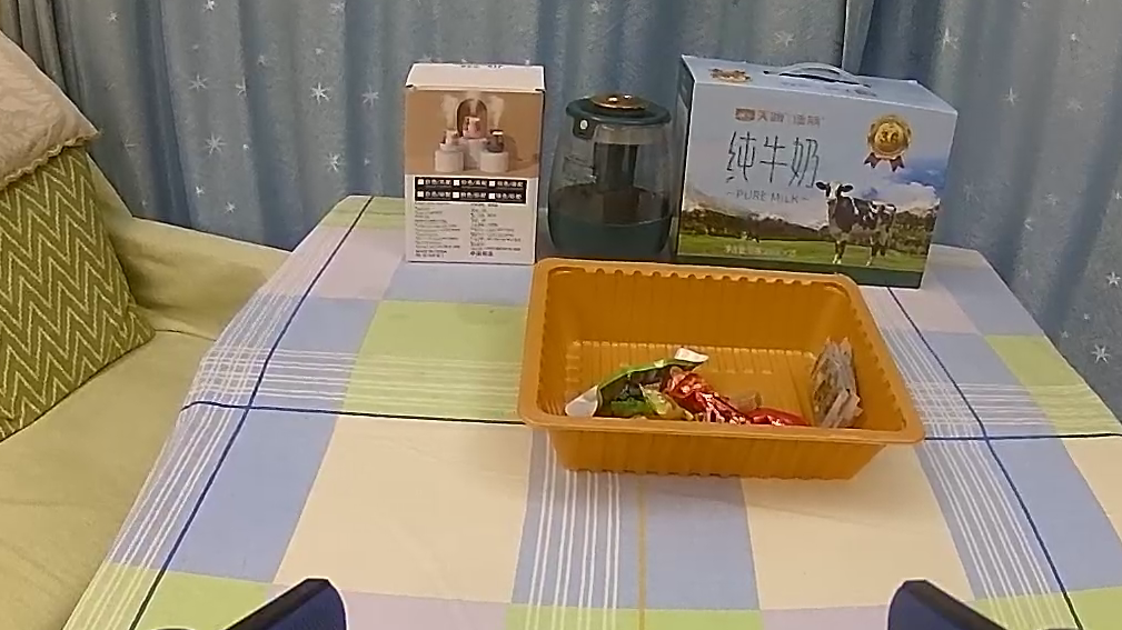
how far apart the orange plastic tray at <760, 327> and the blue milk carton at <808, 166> 20.1 cm
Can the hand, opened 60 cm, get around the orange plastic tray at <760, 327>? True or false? true
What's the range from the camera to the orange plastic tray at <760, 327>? 70.5 cm
